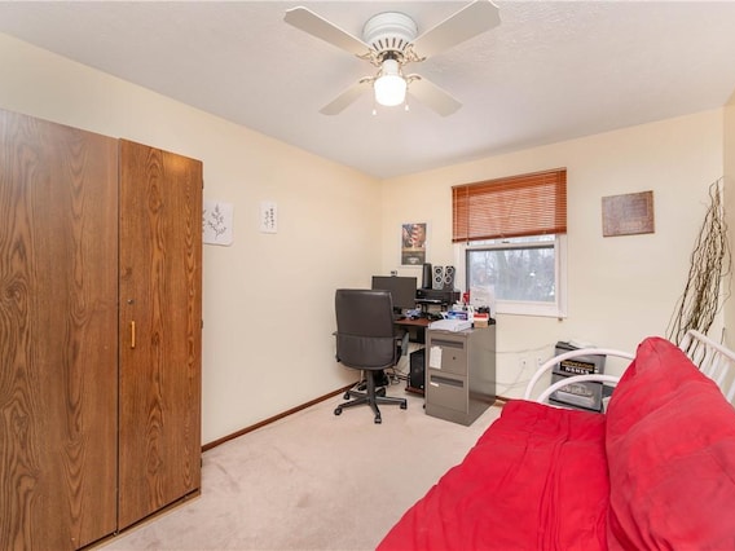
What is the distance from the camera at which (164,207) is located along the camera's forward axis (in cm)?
184

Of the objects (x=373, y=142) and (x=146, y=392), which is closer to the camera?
(x=146, y=392)

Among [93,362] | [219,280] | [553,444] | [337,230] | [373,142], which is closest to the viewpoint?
[553,444]

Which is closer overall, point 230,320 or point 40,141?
point 40,141

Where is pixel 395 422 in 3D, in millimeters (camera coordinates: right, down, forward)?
(234, 1236, 2863)

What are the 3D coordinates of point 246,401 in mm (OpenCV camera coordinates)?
(-962, 1003, 2714)

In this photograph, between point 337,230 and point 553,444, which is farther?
point 337,230

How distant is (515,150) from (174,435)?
135 inches

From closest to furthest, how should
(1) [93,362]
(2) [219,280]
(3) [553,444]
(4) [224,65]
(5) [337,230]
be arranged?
(3) [553,444]
(1) [93,362]
(4) [224,65]
(2) [219,280]
(5) [337,230]

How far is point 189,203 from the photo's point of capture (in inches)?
76.0

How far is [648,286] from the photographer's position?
8.51 ft

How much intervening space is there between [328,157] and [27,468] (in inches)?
117

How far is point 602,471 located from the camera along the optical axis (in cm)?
113

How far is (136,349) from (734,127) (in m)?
3.74

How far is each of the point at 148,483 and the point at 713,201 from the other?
3.95m

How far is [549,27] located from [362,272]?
2.73 m

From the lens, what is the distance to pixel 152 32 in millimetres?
1670

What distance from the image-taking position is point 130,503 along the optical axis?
1.70m

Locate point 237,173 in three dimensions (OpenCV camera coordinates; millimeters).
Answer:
(-1016, -793, 2668)

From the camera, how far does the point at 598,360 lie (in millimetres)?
2658

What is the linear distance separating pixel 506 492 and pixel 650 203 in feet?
8.51

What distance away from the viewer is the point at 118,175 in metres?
1.69

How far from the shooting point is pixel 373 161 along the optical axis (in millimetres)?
3504
